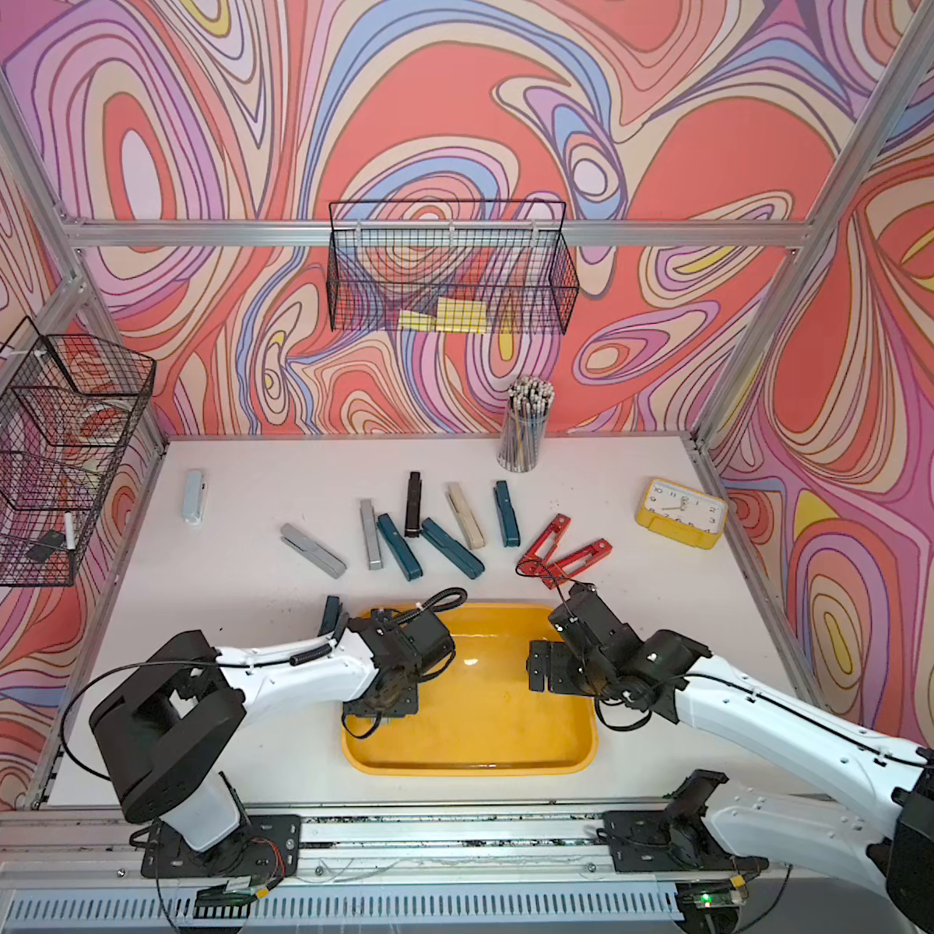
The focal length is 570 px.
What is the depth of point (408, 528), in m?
1.049
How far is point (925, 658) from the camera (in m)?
0.735
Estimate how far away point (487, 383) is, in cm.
118.0
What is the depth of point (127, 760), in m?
0.444
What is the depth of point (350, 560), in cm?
103.4
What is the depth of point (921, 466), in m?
0.737
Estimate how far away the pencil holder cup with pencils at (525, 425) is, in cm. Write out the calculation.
True size ≈ 20.4 cm
Opposite edges: (517, 474), (533, 376)
Size in pixels = sqrt((533 - 517)^2 + (474 - 376)^2) = 99 px
Distance = focal length * true size / size in pixels = 570 * 20.4 / 99 = 117.5 cm
